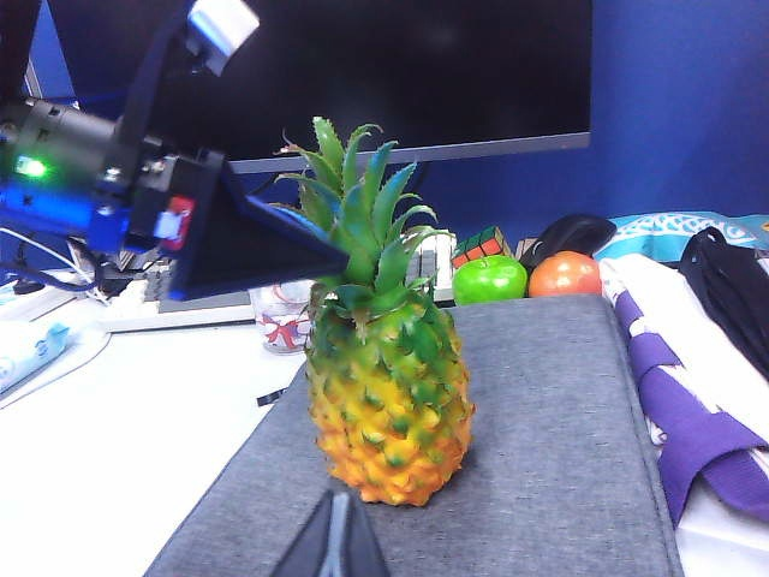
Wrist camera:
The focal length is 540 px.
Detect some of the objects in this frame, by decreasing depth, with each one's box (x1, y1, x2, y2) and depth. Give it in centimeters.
rubik's cube: [452, 226, 512, 268]; 61.1 cm
black computer mouse: [520, 214, 616, 270]; 59.4 cm
blue plastic packet: [0, 321, 70, 393]; 58.5 cm
black monitor: [49, 0, 592, 173]; 58.1 cm
glass cup: [249, 280, 314, 353]; 55.4 cm
green apple: [453, 255, 527, 305]; 54.7 cm
black cloth: [679, 227, 769, 380]; 44.9 cm
gray fabric board: [147, 296, 682, 577]; 32.4 cm
purple strap: [615, 292, 769, 525]; 30.5 cm
pineapple: [280, 118, 475, 506]; 28.8 cm

